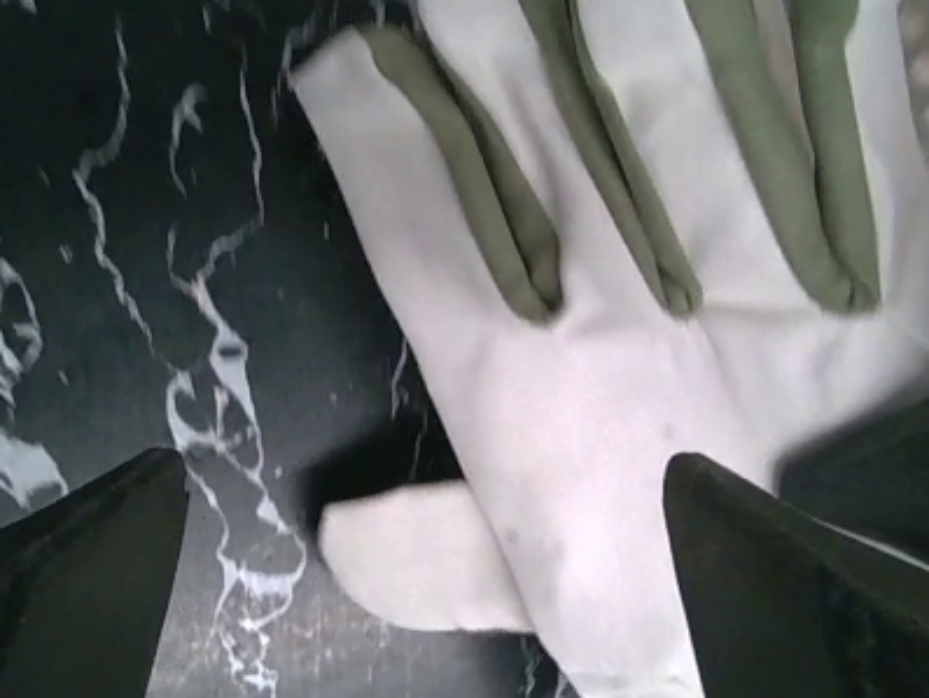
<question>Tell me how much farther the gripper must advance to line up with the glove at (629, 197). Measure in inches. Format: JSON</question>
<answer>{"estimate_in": 3.1}</answer>
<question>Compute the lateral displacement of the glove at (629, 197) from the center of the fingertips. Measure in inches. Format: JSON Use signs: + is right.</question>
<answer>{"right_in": 1.8}</answer>
